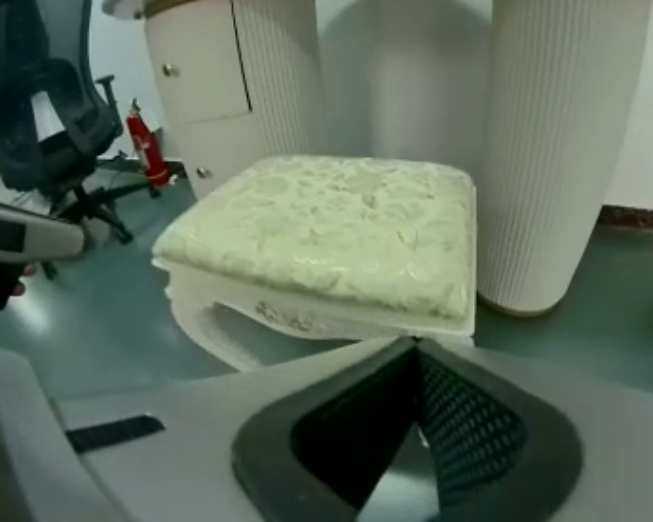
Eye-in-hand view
### Depth of the surface at (348, 399) from the viewer?
(A) 4 cm (B) 12 cm (C) 8 cm (D) 6 cm
C

### Taking 14 cm as the threshold, is the stool @ (329, 226) beyond it from the camera?
(A) No (B) Yes
B

### What depth would a depth sensor at the camera report for the surface at (253, 264)?
(A) 28 cm (B) 14 cm
A

### Checking: how far is the stool @ (329, 226) from the surface at (555, 93)?
(A) 55 cm (B) 27 cm (C) 38 cm (D) 79 cm
C

### Depth reading at the surface at (619, 279)?
(A) 57 cm (B) 31 cm
A

### Measure how far the surface at (473, 152) and the surface at (253, 264) are from each other.
(A) 43 cm (B) 82 cm
B

### the depth at the surface at (473, 152)?
(A) 157 cm (B) 79 cm
B

### Along the viewing direction, how far away is the surface at (304, 215)?
(A) 30 cm (B) 16 cm (C) 9 cm (D) 5 cm
A

